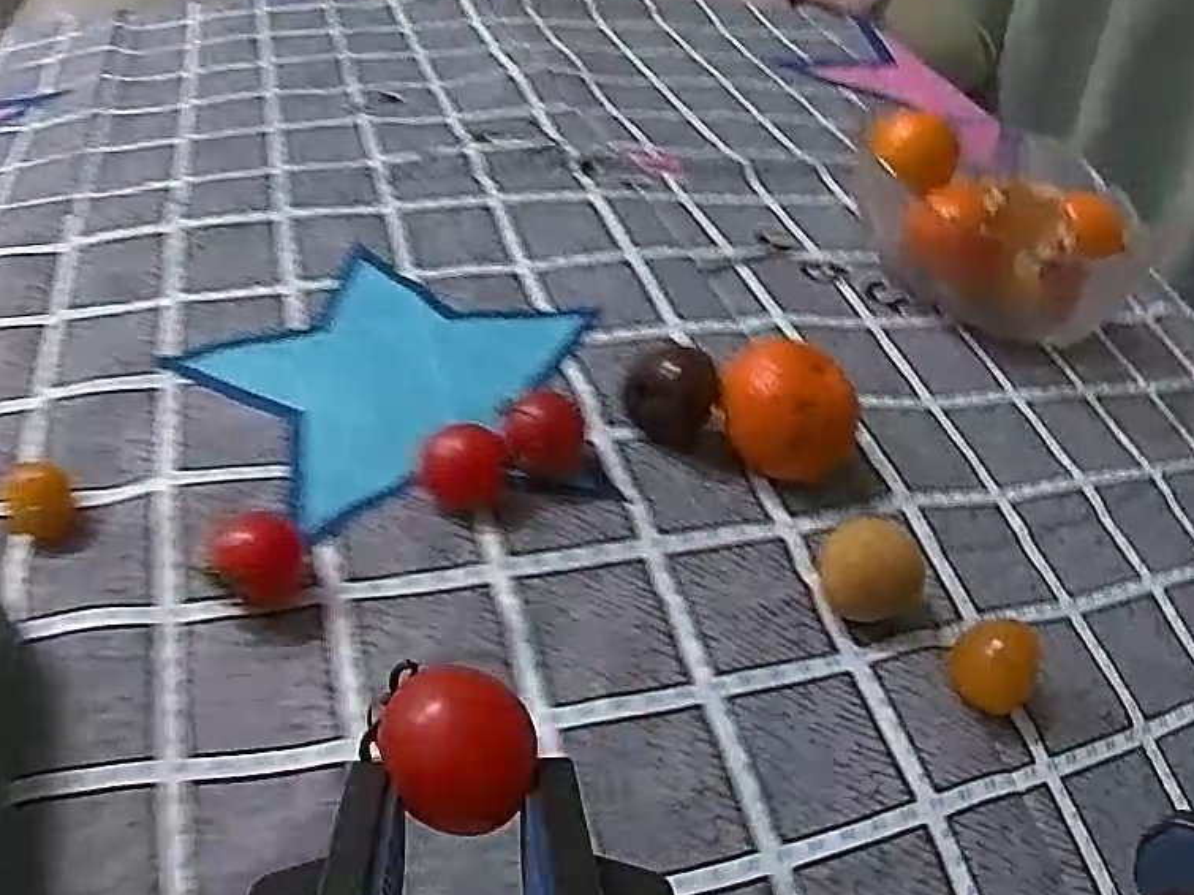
**Question:** Compared with the red tomato at (457,743), does the blue star need the focus ring turned more toward minimum focus?
**Answer:** no

**Question:** Cutting away the image from the bottom up, is the red tomato at (457,743) gone before the blue star?
**Answer:** yes

